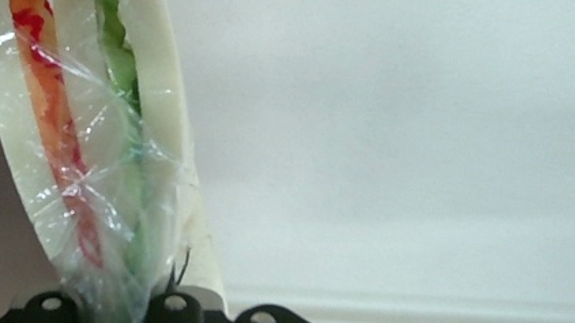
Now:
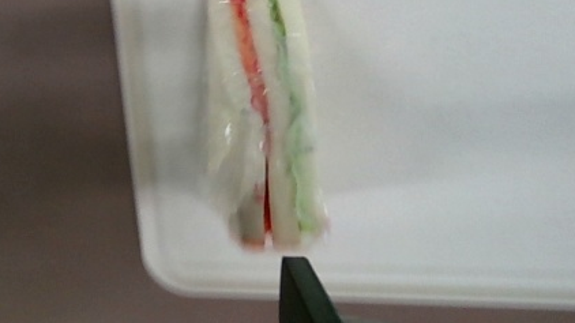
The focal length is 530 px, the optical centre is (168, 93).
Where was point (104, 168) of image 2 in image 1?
hidden
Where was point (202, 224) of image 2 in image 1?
hidden
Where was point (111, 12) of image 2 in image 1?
hidden
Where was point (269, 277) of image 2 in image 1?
hidden
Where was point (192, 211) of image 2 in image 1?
hidden
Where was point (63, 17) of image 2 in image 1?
out of view
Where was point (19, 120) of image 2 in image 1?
out of view
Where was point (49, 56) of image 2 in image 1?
out of view
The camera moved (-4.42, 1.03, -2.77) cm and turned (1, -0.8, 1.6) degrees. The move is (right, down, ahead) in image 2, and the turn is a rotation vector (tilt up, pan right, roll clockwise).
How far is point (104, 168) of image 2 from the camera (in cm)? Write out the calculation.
Match in image 1: hidden, so can't triangulate
Estimated depth ~ 35.8 cm
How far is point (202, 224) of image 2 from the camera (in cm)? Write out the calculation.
Match in image 1: hidden, so can't triangulate
Estimated depth ~ 35.7 cm
